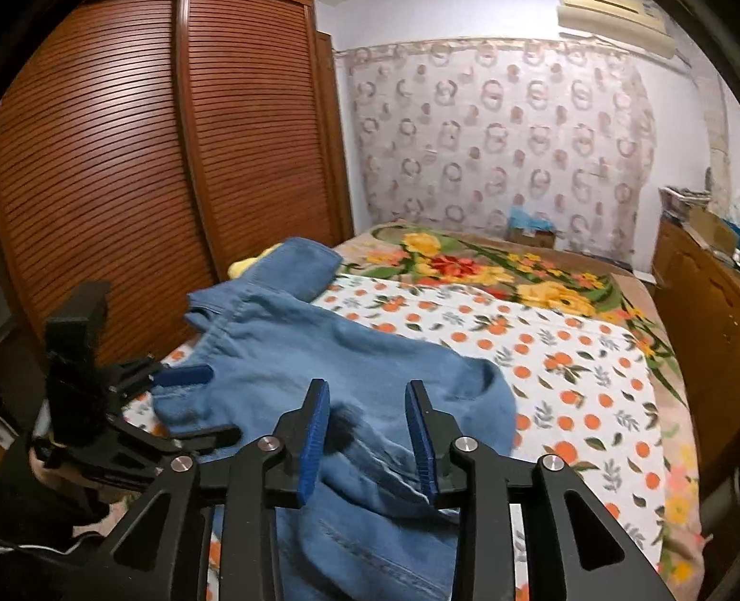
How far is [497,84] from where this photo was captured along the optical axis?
59.47 inches

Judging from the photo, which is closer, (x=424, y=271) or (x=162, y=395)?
(x=162, y=395)

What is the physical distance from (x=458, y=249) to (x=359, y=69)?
174.1 centimetres

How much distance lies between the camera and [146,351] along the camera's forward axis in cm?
72.0

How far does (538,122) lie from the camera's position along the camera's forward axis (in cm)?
151.2

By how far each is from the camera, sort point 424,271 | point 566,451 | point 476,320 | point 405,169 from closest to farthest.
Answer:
point 566,451
point 476,320
point 424,271
point 405,169

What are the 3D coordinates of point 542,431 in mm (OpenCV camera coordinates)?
(149, 110, 211)

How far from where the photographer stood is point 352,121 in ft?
6.855

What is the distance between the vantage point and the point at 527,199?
1.779 m

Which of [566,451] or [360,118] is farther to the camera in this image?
[360,118]

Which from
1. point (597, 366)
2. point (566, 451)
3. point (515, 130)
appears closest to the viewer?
point (566, 451)

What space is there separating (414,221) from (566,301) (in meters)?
1.579

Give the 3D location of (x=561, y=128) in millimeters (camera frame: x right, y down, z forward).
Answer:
(1251, -1138, 1444)

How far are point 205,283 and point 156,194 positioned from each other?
1.113ft

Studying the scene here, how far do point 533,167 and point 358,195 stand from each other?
1.376 metres

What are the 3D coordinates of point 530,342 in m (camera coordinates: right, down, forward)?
(0.187, 0.047, 0.315)

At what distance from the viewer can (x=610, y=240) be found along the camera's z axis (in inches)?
60.66

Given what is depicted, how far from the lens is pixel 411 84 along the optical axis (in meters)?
1.756

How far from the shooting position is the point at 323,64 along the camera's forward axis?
107.6cm

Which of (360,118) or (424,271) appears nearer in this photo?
(424,271)

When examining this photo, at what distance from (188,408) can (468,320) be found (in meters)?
0.325

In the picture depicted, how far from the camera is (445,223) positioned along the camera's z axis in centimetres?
214.8

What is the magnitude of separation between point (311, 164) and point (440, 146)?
1145mm
